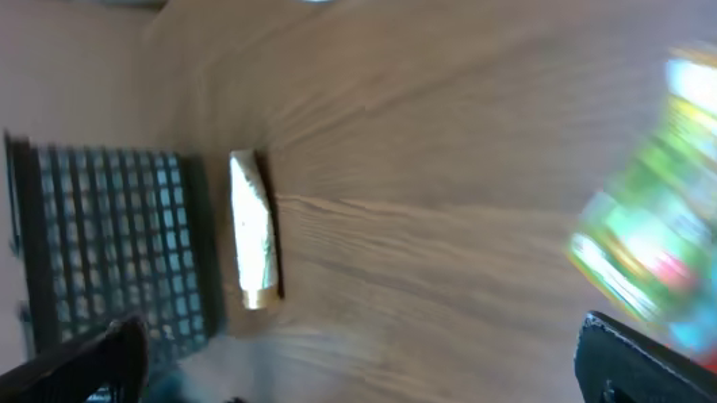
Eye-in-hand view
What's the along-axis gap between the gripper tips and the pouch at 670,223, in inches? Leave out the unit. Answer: 3.8
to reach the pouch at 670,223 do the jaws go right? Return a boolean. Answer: True
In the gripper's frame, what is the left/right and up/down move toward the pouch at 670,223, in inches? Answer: right: 5.4 and down: 1.2
